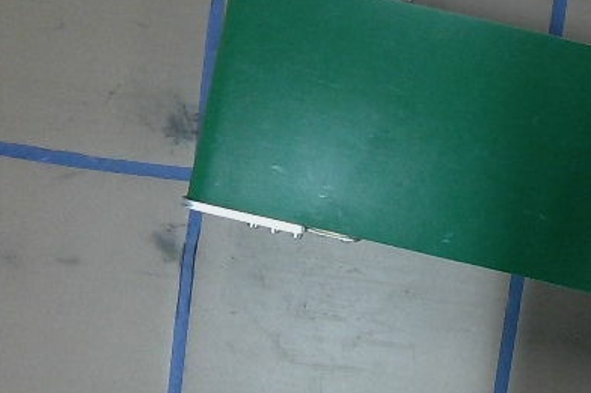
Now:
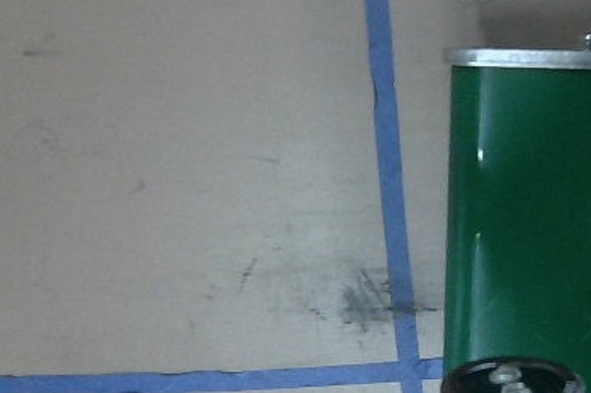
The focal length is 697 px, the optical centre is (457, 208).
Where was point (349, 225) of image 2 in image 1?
[180, 73]
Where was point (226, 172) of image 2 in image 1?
[115, 27]
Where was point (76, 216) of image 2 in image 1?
[16, 36]
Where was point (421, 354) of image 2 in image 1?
hidden
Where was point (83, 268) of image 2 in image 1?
[12, 71]
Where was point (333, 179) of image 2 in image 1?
[177, 44]
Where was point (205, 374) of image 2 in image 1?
[70, 154]
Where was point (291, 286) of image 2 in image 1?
[137, 106]
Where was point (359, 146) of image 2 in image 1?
[196, 27]
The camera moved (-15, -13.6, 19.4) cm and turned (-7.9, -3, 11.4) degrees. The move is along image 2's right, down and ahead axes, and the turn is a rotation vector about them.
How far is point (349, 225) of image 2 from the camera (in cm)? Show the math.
Match in image 1: (180, 73)
Lens distortion: small
Without the rotation = (180, 73) rotated by (7.9, 3, -11.4) degrees = (183, 30)
Shift in y = 30 − 225 = -195 px
Pixels from centre = 30 − 208 = -178 px
Depth = (focal length × move down − pixels from centre × move ahead) / shift = (697 × (-13.6) − (-178) × 19.4) / (-195) = (-9479.2 − (-3453.2)) / (-195) = -6026 / (-195) = 30.9 cm
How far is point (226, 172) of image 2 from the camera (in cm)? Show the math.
Match in image 1: (115, 27)
Lens distortion: small
Without the rotation = (115, 27) rotated by (7.9, 3, -11.4) degrees = (108, -3)
Shift in y = -3 − 172 = -175 px
Pixels from centre = -3 − 208 = -211 px
Depth = (focal length × move down − pixels from centre × move ahead) / shift = (697 × (-13.6) − (-211) × 19.4) / (-175) = (-9479.2 − (-4093.4)) / (-175) = -5385.8 / (-175) = 30.8 cm
